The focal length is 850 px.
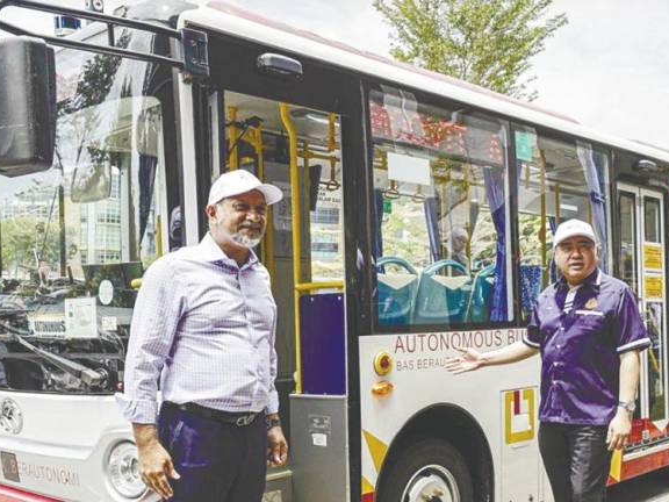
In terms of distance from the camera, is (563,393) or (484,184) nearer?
(563,393)

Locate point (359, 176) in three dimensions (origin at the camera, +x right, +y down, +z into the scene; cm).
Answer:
(14, -41, 467)

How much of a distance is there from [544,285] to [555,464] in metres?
1.97

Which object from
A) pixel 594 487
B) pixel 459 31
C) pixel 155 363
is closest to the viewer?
pixel 155 363

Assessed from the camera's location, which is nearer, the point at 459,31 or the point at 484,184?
the point at 484,184

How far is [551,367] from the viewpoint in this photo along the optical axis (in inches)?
173

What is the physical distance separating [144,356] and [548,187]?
397 centimetres

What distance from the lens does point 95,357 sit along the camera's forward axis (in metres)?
4.04

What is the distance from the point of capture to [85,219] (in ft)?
13.9

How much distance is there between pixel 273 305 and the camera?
3612mm

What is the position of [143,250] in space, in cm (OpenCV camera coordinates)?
(-91, 0, 407)

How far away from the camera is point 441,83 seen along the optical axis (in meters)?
5.53

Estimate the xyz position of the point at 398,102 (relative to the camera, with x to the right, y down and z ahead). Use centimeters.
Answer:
(38, -87, 503)

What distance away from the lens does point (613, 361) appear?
4.30 meters

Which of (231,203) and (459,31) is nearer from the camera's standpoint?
(231,203)

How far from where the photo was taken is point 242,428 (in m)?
3.33

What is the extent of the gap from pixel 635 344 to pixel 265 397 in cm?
192

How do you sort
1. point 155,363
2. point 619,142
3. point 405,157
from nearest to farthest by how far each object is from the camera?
point 155,363 → point 405,157 → point 619,142

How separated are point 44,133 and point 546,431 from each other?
284cm

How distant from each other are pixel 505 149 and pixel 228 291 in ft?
10.1

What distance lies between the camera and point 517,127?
596 cm

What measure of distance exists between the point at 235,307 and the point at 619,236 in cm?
458

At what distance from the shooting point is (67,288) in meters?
4.21
